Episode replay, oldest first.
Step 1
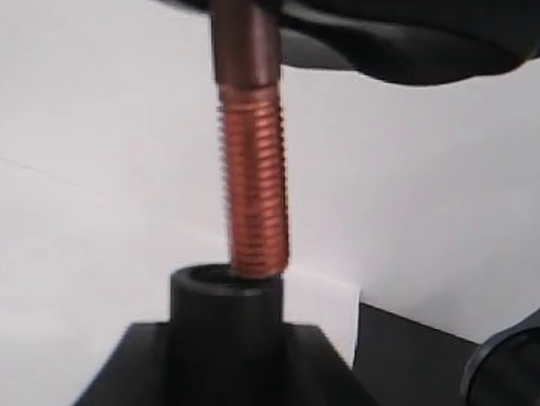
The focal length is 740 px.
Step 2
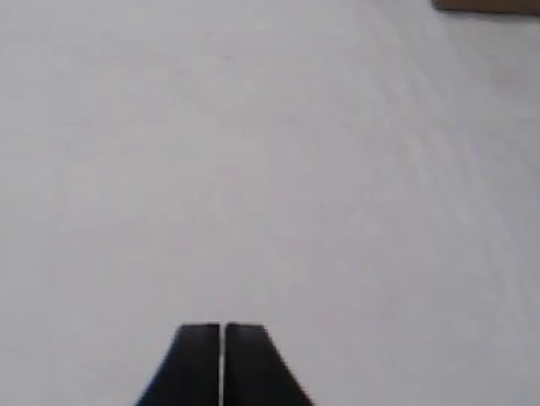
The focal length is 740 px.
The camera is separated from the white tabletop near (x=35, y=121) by 345 millimetres.
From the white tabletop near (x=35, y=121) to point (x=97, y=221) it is 71 millimetres.
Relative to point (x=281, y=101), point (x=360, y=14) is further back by 60 millimetres.
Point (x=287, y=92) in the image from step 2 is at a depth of 374 millimetres.
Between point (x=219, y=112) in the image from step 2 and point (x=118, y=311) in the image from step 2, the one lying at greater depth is point (x=219, y=112) in the image from step 2.
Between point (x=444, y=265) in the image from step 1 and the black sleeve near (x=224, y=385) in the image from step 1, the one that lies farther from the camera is point (x=444, y=265) in the image from step 1.
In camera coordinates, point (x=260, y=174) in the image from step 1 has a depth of 107 millimetres.
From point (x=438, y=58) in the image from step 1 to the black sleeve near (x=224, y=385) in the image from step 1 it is 92 millimetres.
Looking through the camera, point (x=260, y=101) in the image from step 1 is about 104 millimetres away.
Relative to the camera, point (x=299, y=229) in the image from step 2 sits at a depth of 312 millimetres.
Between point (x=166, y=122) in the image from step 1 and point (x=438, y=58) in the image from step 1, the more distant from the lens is point (x=166, y=122) in the image from step 1.
